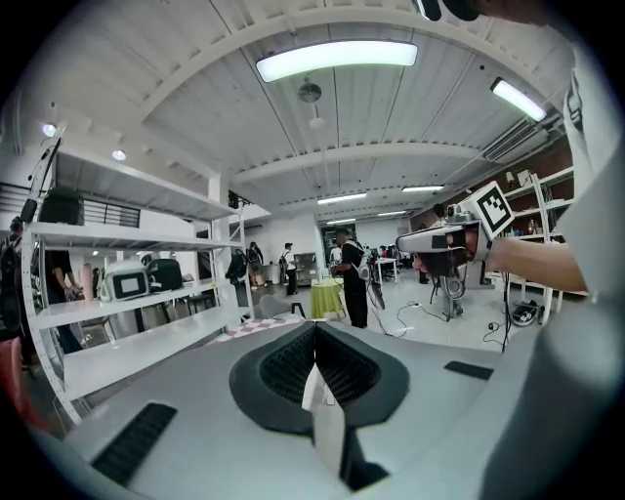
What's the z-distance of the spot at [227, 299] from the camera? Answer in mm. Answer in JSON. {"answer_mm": 1918}
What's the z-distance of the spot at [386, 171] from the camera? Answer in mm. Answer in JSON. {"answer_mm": 2984}
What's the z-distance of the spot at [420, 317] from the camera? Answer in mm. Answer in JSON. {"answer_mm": 1878}
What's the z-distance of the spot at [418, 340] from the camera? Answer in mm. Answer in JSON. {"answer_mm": 1385}
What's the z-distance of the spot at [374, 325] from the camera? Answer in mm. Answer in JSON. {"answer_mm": 2004}
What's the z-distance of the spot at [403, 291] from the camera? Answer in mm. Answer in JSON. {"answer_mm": 3252}
